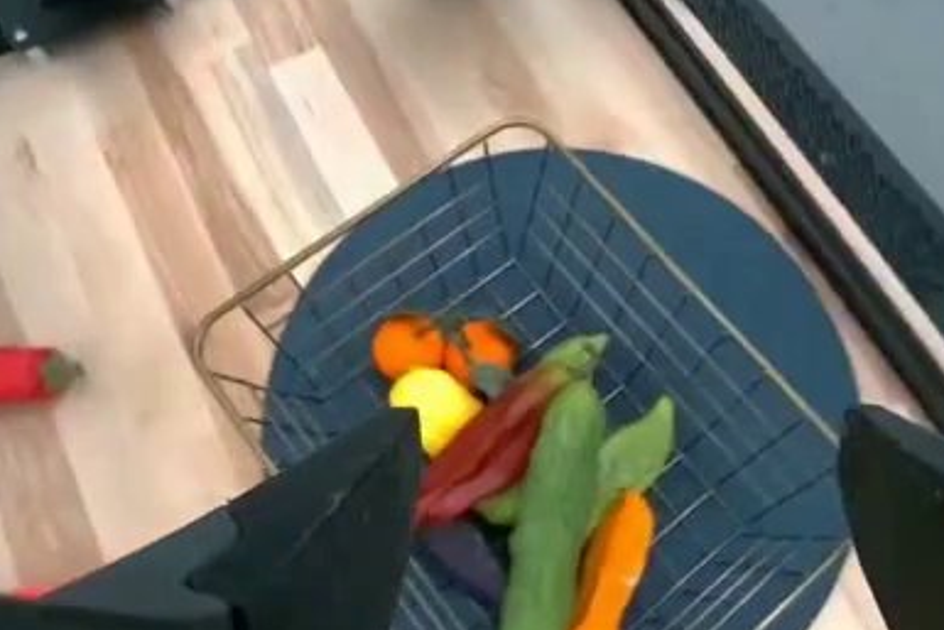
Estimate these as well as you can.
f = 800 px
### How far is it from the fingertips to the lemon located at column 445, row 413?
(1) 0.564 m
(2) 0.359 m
(2)

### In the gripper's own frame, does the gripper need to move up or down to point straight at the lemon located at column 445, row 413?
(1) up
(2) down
(2)

